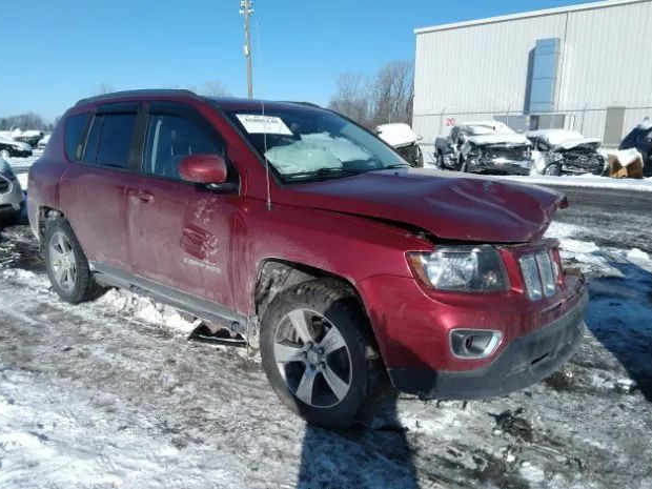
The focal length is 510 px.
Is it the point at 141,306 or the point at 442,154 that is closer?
the point at 141,306

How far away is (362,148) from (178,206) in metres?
1.39

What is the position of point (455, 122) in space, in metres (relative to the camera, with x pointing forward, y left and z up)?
(35.24, -8.96, 8.42)

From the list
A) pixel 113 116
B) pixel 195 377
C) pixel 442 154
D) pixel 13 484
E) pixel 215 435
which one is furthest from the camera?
pixel 442 154

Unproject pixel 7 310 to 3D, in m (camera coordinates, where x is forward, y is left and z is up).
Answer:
(4.44, 2.78, -0.58)

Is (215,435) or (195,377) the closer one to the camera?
(215,435)

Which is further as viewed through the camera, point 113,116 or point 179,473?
point 113,116

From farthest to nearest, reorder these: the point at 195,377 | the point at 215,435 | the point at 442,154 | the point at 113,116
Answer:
the point at 442,154
the point at 113,116
the point at 195,377
the point at 215,435

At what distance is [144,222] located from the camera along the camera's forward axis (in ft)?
11.6

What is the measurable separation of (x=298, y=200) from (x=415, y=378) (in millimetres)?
1106

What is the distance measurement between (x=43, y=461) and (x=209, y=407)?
2.82 feet

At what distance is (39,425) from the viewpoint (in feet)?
8.90

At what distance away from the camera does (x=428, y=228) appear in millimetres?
2343

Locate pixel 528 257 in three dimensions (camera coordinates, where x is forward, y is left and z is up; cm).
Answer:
(249, -99, -6)

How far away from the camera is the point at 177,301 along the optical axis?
3.46m

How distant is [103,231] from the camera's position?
13.1 feet

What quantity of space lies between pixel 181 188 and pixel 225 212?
18.8 inches

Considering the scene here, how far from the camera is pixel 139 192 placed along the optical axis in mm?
3572

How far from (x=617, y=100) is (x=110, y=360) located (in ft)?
109

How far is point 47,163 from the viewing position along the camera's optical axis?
4.73 metres

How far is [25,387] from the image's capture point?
3.12m

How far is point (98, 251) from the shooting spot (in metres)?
4.12

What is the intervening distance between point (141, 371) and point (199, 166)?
56.9 inches
